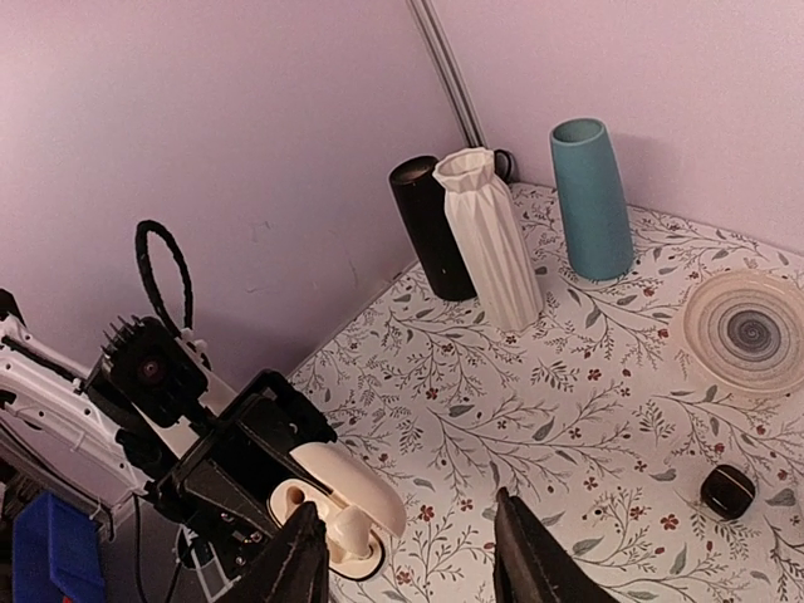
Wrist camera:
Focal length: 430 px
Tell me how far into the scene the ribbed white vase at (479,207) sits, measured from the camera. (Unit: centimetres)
44.6 centimetres
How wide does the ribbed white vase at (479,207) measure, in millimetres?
75 millimetres
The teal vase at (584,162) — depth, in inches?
17.5 inches
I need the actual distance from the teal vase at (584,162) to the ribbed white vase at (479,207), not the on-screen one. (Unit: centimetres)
14.0 centimetres
